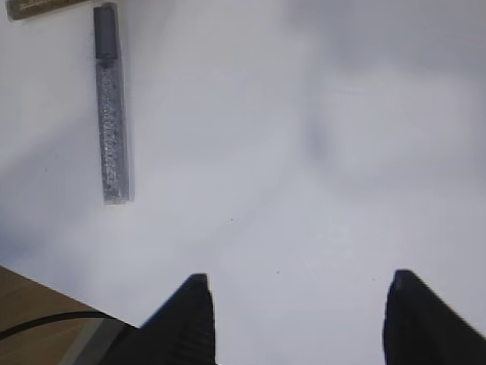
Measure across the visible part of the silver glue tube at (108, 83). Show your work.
True span ≈ 13.2 cm
Edge pixels: (103, 4), (117, 203)
Apparent span = √((117 − 103)² + (203 − 4)²) = 199 px
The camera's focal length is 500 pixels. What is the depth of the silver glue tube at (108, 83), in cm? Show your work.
Depth = focal length × true span ÷ apparent span = 500 × 13.2 ÷ 199 = 33.2 cm
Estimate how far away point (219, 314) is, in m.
0.355
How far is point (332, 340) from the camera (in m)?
0.342
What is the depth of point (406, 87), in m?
0.310
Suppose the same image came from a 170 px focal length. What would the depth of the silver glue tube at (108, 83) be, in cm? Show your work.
Depth = focal length × true span ÷ apparent span = 170 × 13.2 ÷ 199 = 11.3 cm
